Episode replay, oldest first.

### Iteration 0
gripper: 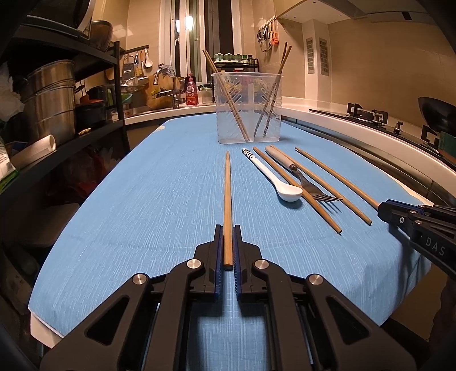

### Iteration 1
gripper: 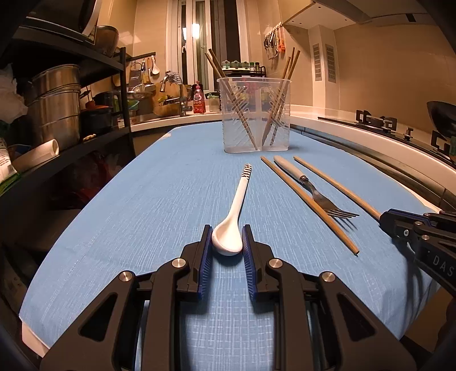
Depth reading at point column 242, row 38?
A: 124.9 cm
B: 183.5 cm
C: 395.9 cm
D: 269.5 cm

A

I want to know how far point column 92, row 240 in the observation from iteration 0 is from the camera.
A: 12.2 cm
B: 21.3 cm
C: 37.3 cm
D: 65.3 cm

A

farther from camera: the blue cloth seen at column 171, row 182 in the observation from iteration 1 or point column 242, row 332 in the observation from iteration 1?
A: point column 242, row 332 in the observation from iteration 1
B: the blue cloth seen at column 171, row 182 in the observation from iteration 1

B

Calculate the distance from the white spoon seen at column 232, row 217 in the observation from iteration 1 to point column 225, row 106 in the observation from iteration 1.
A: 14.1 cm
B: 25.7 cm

B

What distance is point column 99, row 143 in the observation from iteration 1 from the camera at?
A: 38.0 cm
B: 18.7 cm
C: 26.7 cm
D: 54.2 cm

D

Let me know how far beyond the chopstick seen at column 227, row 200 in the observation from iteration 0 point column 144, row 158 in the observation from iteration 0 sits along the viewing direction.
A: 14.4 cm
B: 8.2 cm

A

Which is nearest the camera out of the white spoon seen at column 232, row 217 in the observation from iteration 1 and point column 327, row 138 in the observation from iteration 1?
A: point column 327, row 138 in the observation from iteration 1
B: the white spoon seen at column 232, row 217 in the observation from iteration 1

B

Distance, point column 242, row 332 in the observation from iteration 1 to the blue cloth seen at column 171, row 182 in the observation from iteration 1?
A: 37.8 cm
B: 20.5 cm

B

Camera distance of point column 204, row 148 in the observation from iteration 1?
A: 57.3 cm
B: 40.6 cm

B

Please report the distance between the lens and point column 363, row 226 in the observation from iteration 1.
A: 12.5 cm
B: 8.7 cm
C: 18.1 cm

A

